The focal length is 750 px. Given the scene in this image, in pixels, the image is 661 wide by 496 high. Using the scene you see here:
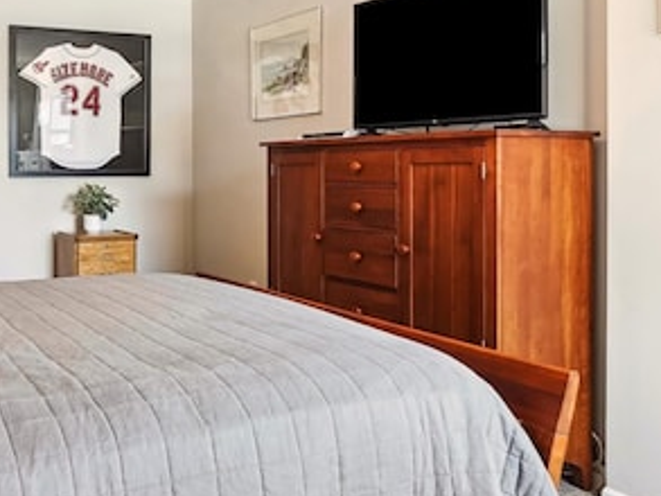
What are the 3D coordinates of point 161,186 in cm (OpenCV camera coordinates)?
(-122, -45, 525)

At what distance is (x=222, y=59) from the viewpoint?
16.2 feet

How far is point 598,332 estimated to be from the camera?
9.29ft

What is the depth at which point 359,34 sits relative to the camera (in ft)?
10.8

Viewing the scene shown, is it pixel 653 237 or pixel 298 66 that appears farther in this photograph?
pixel 298 66

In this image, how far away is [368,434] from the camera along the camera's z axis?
126 cm

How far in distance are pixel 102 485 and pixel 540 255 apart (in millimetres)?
1903

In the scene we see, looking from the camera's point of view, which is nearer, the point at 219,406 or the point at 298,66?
the point at 219,406

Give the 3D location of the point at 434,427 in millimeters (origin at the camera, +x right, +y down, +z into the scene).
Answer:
(163, 296, 1333)

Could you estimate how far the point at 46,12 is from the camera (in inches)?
183

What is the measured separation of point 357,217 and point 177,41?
2933 mm

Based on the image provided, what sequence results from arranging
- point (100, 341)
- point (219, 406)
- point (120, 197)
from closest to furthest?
point (219, 406)
point (100, 341)
point (120, 197)

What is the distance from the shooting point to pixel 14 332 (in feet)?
4.95

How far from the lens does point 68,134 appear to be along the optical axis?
15.8ft

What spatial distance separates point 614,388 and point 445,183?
2.87 ft

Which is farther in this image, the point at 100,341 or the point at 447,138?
the point at 447,138

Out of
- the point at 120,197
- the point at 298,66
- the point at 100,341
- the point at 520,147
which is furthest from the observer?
the point at 120,197

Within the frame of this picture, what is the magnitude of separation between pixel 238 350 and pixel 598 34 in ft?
6.54

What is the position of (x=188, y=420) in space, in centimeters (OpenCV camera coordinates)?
(-21, 26, 111)

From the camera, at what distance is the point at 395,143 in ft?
9.02

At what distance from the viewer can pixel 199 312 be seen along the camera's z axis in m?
1.75

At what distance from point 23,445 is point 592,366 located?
2.28 metres

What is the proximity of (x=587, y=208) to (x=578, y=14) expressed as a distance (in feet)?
2.33
